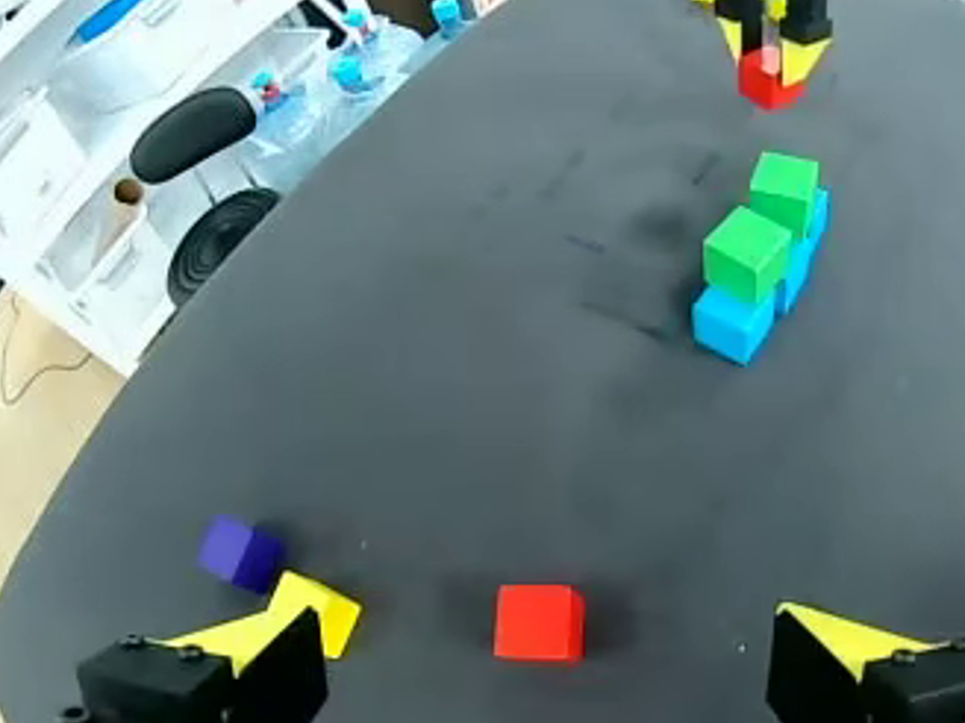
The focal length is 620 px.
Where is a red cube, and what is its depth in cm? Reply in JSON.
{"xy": [536, 615], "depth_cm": 23.2}
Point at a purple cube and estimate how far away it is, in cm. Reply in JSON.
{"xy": [236, 551], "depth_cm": 27.8}
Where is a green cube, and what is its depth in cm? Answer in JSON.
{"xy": [745, 248], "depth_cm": 25.8}
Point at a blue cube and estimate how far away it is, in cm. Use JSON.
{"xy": [734, 327], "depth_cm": 27.7}
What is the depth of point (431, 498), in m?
0.30
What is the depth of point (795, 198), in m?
0.27
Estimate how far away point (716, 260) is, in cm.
26.8
